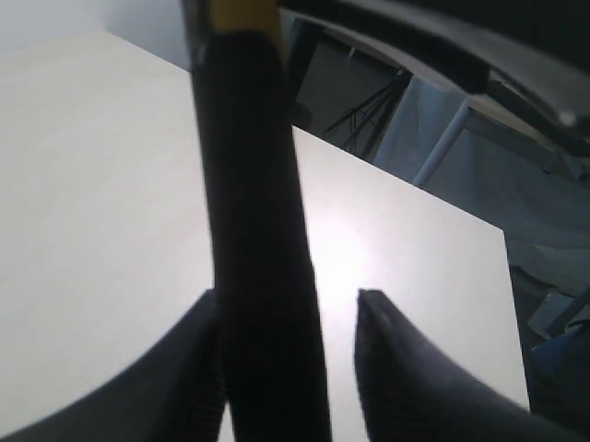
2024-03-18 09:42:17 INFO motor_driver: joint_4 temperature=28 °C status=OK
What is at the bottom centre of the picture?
Black gripper fingers
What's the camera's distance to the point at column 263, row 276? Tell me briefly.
It's roughly 7.5 cm from the lens.
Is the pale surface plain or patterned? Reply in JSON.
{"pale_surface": "plain"}
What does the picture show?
A close view of a pale, smooth surface with a dark vertical bar in front of it, black gripper fingers at the bottom, and a dim background on the right.
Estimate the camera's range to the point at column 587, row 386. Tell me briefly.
Around 78.1 cm.
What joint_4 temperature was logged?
28 °C
